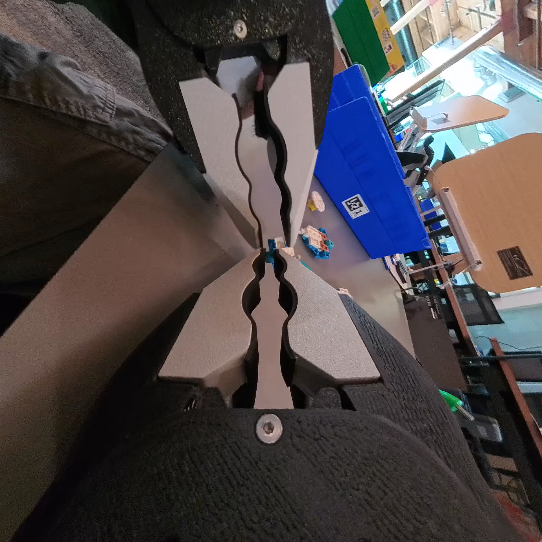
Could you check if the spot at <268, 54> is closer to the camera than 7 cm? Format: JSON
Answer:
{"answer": false}
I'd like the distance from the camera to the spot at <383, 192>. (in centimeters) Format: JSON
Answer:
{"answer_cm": 34.8}
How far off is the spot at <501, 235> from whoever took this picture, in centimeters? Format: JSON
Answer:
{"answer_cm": 52.1}
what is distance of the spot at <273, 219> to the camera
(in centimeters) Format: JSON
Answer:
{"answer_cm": 22.5}
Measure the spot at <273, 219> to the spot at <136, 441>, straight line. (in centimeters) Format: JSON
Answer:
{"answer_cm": 20.0}
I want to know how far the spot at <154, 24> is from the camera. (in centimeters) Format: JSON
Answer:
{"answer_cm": 9.7}
